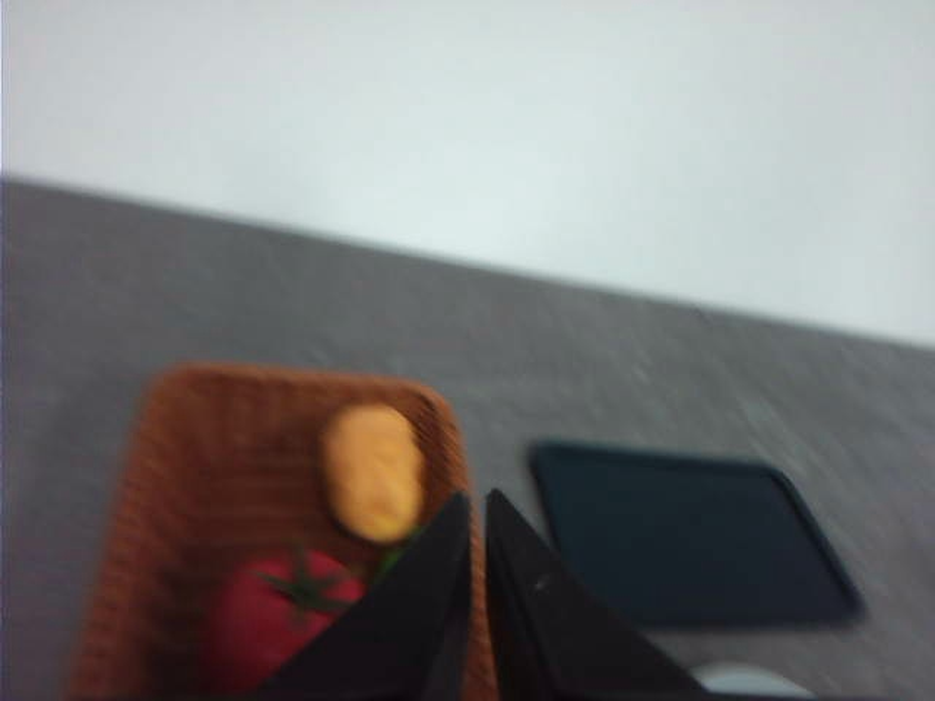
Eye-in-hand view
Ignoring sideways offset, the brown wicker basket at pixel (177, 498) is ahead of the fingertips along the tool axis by 9.0 in.
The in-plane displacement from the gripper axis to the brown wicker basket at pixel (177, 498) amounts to 7.0 in left and 5.7 in down.
